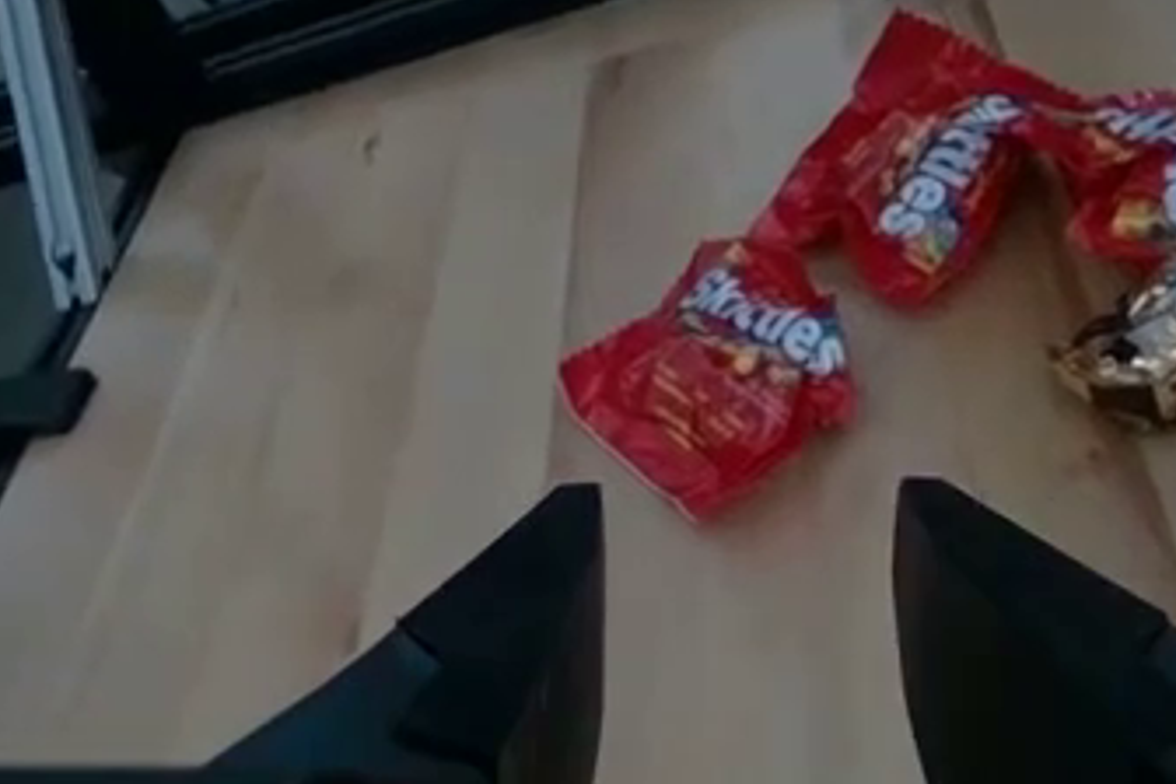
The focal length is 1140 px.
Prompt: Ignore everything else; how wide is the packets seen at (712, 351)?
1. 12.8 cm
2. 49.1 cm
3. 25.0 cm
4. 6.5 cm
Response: 4. 6.5 cm

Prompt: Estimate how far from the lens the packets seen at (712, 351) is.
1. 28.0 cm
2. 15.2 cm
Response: 1. 28.0 cm

